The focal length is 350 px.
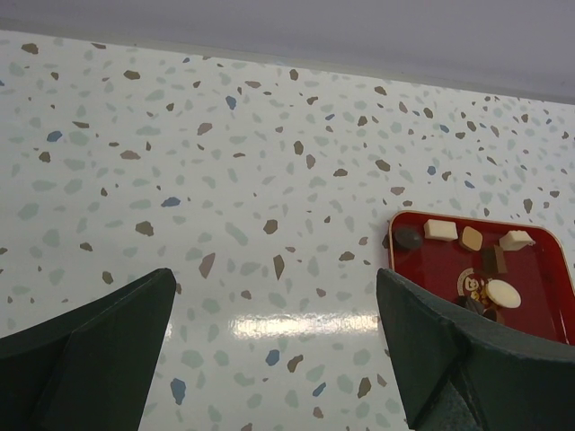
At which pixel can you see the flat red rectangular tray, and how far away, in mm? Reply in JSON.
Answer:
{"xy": [440, 265], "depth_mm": 412}

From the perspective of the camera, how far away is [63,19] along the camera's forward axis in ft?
1.444

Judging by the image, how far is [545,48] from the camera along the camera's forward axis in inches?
21.05

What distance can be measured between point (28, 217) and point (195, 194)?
160mm

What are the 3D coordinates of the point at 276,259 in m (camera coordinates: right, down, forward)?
(-0.018, 0.044, 0.374)

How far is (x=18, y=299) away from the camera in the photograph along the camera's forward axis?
308 millimetres

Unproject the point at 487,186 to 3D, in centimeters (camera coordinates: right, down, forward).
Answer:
(26.7, -4.4, 47.9)

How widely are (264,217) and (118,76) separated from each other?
0.821 ft

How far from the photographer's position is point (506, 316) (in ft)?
1.329

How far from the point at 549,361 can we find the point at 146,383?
0.382ft

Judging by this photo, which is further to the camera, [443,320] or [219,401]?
[219,401]

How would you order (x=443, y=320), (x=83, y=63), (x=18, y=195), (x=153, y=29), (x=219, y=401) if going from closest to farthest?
(x=443, y=320) → (x=219, y=401) → (x=18, y=195) → (x=83, y=63) → (x=153, y=29)

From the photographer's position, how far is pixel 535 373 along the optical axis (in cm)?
5.4

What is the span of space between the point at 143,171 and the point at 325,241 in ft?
0.704

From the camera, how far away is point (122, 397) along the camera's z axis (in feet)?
0.332

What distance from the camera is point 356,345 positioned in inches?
14.05

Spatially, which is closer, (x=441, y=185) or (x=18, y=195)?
(x=18, y=195)

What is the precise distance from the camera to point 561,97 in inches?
23.58

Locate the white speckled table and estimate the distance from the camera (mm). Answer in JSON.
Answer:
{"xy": [225, 135], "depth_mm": 420}
